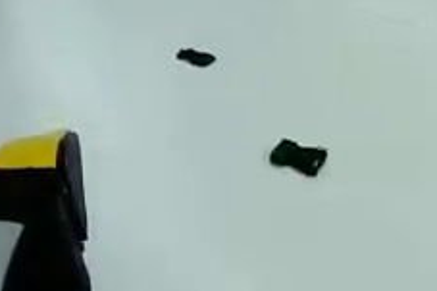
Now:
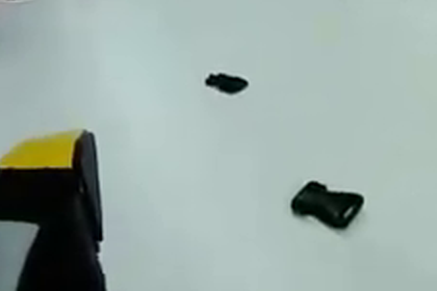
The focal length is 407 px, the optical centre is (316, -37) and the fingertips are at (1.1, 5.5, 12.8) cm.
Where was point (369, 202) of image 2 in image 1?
[329, 163]
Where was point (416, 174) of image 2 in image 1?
[367, 143]
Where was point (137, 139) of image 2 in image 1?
[112, 110]
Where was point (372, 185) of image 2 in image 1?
[330, 150]
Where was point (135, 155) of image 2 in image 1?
[110, 124]
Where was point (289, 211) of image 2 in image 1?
[263, 168]
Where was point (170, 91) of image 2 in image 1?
[140, 64]
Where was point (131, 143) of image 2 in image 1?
[106, 114]
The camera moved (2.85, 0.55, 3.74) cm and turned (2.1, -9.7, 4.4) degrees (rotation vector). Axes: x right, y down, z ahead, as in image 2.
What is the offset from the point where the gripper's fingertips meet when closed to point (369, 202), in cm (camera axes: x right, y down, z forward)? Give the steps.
In image 1: (329, 163)
Lens distortion: too large to triangulate
Depth ~ 17.1 cm
Right of the camera ~ 2.6 cm
Down from the camera ~ 11.6 cm
From the fingertips = (right, down, depth) - fingertips = (2.6, 11.6, 17.1) - (1.1, 5.5, 12.8) = (1.5, 6.1, 4.3) cm
Between the fingers? no
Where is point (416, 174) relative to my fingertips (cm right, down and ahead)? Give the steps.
In image 1: (367, 143)
Lens distortion: too large to triangulate
Depth ~ 19.1 cm
Right of the camera ~ 5.3 cm
Down from the camera ~ 11.3 cm
From the fingertips = (right, down, depth) - fingertips = (5.3, 11.3, 19.1) - (1.1, 5.5, 12.8) = (4.2, 5.8, 6.3) cm
Between the fingers? no
